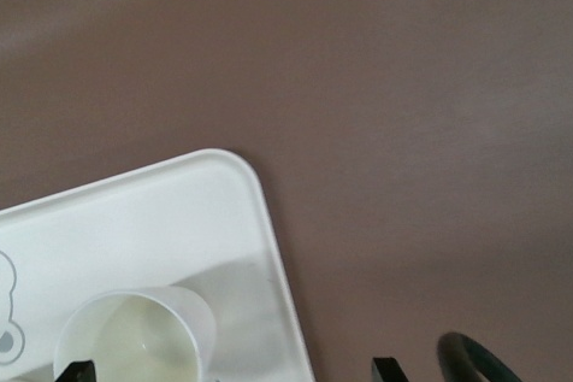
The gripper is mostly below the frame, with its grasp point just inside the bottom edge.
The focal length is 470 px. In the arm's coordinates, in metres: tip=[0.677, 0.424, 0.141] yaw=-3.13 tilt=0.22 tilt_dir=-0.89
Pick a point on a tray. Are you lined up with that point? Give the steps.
Tray: at (182, 221)
Spot straight below the gripper: (276, 299)
Error right in the picture ≈ -0.062 m
Error up in the picture ≈ 0.053 m
Picture right, in the arm's axes = (cos(yaw), sin(yaw)) = (cos(-3.13), sin(-3.13)) = (-1.000, -0.012)
Picture up, in the arm's axes = (-sin(yaw), cos(yaw)) = (0.012, -1.000)
Move = error right · picture right + error up · picture up = -0.062 · (-1.000, -0.012) + 0.053 · (0.012, -1.000) = (0.063, -0.052) m
New position = tip + move = (0.677, 0.424) + (0.063, -0.052) = (0.740, 0.372) m
Length of the move = √(0.063² + (-0.052)²) = 0.082 m
Lined up (within 0.02 m)? 0.082 ≥ 0.02, so no
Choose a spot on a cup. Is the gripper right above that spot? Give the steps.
Cup: at (147, 339)
Spot straight below the gripper: (276, 299)
Error right in the picture ≈ -0.083 m
Error up in the picture ≈ -0.024 m
Picture right, in the arm's axes = (cos(yaw), sin(yaw)) = (cos(-3.13), sin(-3.13)) = (-1.000, -0.012)
Picture up, in the arm's axes = (-sin(yaw), cos(yaw)) = (0.012, -1.000)
Move = error right · picture right + error up · picture up = -0.083 · (-1.000, -0.012) + (-0.024) · (0.012, -1.000) = (0.083, 0.025) m
New position = tip + move = (0.677, 0.424) + (0.083, 0.025) = (0.760, 0.449) m
Length of the move = √(0.083² + 0.025²) = 0.087 m
Lined up (within 0.02 m)? 0.087 ≥ 0.02, so no
